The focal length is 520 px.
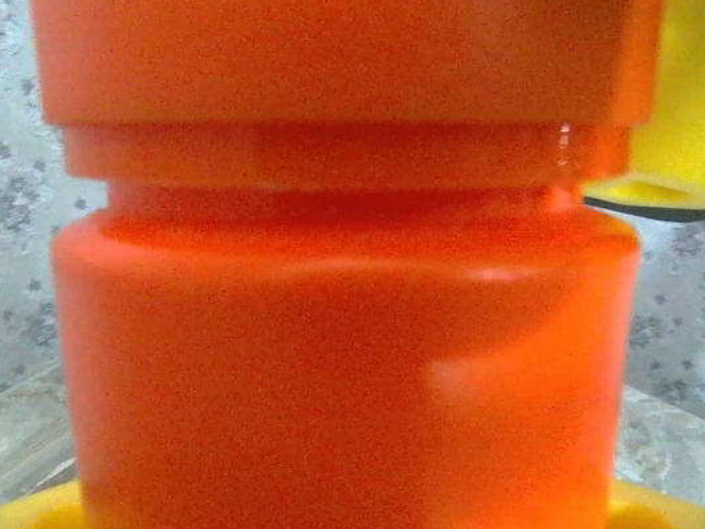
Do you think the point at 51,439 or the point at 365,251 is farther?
the point at 51,439

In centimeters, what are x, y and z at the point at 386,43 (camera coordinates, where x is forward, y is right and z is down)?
(4.1, 0.3, -1.7)

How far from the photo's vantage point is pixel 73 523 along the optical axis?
0.067 m

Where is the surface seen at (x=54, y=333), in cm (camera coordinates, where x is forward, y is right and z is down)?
(51.4, -30.1, 7.0)

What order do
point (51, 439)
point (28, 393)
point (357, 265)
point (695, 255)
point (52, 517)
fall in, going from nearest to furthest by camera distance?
point (357, 265) → point (52, 517) → point (51, 439) → point (28, 393) → point (695, 255)

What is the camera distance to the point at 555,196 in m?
0.051

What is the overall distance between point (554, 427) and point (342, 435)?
0.069ft

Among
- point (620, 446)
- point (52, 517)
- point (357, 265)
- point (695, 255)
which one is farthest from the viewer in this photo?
point (695, 255)

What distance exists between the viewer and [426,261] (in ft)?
0.142

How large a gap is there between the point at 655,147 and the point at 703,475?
0.560 meters

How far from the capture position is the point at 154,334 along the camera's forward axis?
4.5cm

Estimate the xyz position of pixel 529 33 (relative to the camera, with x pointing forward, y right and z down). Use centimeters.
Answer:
(4.3, 1.4, -1.9)

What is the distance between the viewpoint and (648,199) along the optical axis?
0.085 meters

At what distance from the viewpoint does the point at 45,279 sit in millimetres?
483

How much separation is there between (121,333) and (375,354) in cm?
2.3

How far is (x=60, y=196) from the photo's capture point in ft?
1.531

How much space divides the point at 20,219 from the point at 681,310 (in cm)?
68.8

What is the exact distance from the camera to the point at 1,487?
15.21 inches

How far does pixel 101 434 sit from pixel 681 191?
0.084 meters

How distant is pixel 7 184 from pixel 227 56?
474 millimetres

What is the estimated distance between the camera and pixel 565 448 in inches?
2.01

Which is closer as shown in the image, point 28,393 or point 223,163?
point 223,163

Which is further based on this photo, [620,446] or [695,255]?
[695,255]
